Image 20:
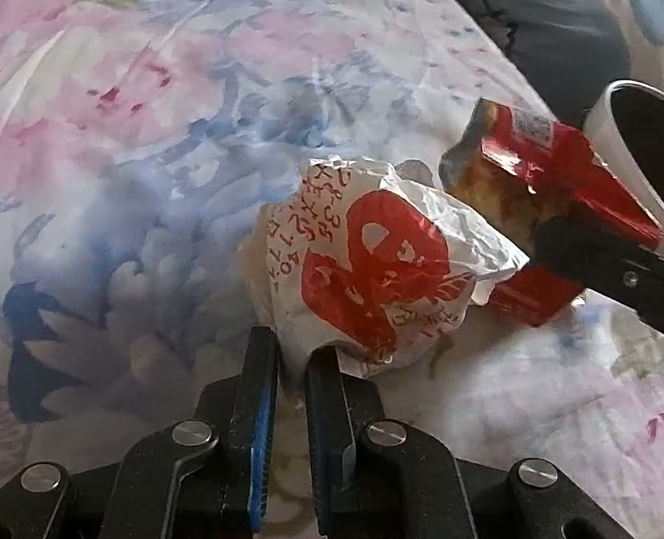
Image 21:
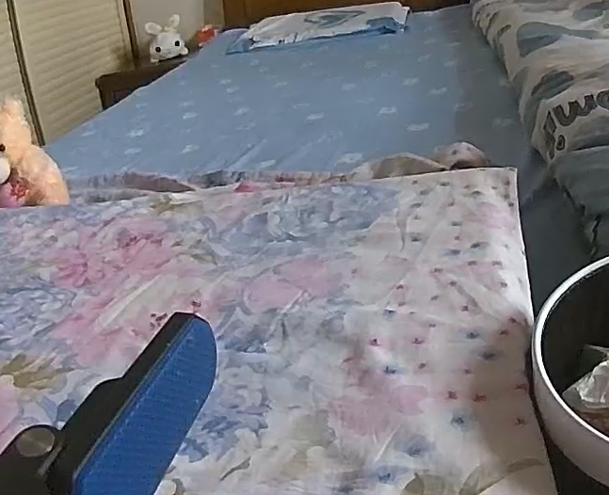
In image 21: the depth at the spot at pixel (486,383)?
Around 29.8 centimeters

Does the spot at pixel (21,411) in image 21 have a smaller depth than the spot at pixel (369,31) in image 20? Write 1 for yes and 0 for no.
0

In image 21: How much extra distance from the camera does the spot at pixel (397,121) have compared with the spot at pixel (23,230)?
Around 35.4 centimeters

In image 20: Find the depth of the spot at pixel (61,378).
Around 12.9 centimeters

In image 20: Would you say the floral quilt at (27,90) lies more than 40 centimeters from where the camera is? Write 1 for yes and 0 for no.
0

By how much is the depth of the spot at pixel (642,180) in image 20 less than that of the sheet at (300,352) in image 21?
13.7 centimeters

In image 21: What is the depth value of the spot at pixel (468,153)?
Around 67.0 centimeters

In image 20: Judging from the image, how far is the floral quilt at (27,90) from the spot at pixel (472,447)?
Around 23.8 centimeters

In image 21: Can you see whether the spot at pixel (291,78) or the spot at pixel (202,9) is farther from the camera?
The spot at pixel (202,9)

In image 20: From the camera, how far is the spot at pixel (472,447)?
Around 14.9 centimeters

